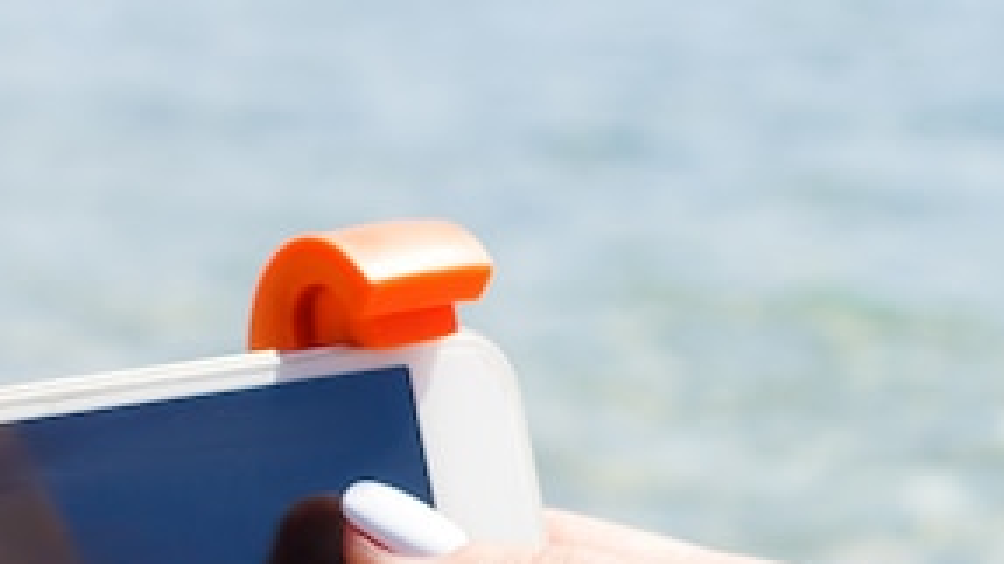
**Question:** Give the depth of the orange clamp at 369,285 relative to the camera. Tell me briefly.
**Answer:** The range from the camera to the orange clamp at 369,285 is 49.8 centimetres.

